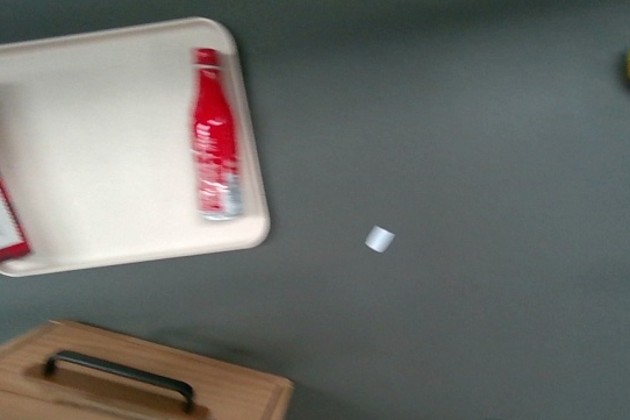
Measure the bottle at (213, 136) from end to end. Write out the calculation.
Physical span ≈ 19.8 cm
Opposite edges: (205, 48), (222, 218)
Span in pixels = √((222 - 205)² + (218 - 48)²) = 171 px
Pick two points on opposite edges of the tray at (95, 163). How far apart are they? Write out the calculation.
Physical span ≈ 27.6 cm
Opposite edges: (106, 30), (135, 260)
Span in pixels = √((135 - 106)² + (260 - 30)²) = 232 px
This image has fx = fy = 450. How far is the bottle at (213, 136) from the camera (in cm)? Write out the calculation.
Distance from the camera = focal length × physical span / span in pixels = 450 × 19.8 / 171 = 52.1 cm
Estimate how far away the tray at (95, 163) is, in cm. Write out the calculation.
Distance from the camera = focal length × physical span / span in pixels = 450 × 27.6 / 232 = 53.5 cm
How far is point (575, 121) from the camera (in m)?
0.55
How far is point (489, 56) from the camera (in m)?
0.53
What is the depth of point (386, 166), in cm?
56.3
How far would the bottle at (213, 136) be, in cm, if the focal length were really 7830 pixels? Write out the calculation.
Distance from the camera = focal length × physical span / span in pixels = 7830 × 19.8 / 171 = 906.6 cm
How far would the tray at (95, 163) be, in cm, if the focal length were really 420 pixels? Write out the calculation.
Distance from the camera = focal length × physical span / span in pixels = 420 × 27.6 / 232 = 50.0 cm
